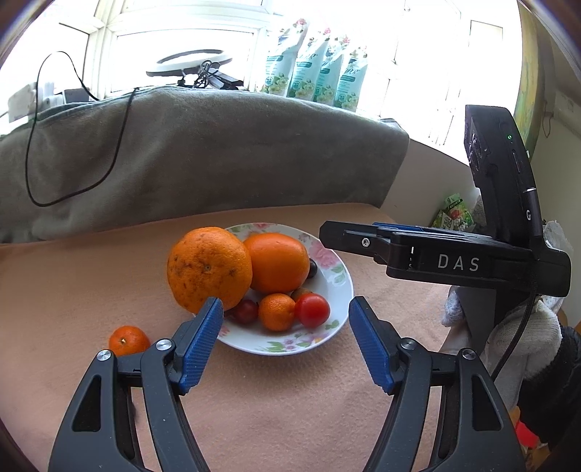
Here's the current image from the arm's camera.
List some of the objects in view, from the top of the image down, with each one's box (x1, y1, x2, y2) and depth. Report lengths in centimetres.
1. gray fabric cover: [0, 86, 409, 243], 23.1 cm
2. white floral plate: [218, 223, 353, 355], 24.9 cm
3. smooth orange fruit: [167, 227, 252, 314], 15.7 cm
4. smooth orange fruit: [244, 233, 310, 294], 20.7 cm
5. red cherry tomato: [294, 293, 330, 328], 18.7 cm
6. smooth orange fruit: [259, 293, 295, 331], 19.0 cm
7. red cherry tomato: [228, 299, 258, 325], 19.8 cm
8. smooth orange fruit: [108, 326, 151, 357], 13.5 cm

